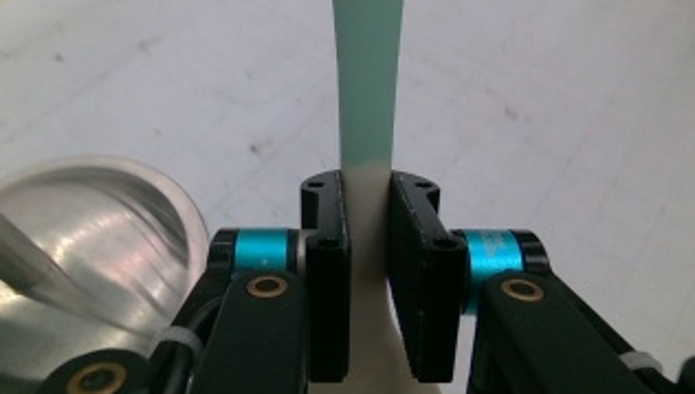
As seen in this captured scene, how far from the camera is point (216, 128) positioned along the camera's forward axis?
26.6 cm

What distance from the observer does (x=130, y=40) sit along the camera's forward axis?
30.6 centimetres

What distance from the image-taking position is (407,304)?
3.36 inches

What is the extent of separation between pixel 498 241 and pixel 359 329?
0.033 metres

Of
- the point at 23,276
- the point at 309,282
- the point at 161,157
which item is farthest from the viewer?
the point at 161,157

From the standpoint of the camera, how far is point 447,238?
7.9cm

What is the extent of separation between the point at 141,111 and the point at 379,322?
23.0 centimetres

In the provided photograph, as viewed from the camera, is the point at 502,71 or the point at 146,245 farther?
the point at 502,71

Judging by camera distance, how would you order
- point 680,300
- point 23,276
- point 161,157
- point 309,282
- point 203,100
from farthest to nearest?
point 203,100 → point 161,157 → point 680,300 → point 23,276 → point 309,282

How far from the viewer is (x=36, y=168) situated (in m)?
0.240

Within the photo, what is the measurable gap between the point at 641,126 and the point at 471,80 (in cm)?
9.5

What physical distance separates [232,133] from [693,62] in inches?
11.20

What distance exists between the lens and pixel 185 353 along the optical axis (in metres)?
0.061

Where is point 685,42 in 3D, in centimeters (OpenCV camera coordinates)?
(21.5, -9.8, 31.4)

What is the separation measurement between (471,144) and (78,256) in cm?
20.6

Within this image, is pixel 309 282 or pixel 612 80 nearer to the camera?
pixel 309 282

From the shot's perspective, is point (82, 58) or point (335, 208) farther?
point (82, 58)

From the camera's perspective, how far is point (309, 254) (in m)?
0.077

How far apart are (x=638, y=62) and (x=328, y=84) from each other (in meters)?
0.192

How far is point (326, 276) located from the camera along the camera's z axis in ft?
0.252

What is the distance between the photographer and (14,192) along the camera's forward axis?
0.759ft

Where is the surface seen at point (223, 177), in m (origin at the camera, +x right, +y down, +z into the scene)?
(-0.066, -0.010, 0.248)

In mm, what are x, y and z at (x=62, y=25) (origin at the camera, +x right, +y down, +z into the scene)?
(-196, -118, 314)
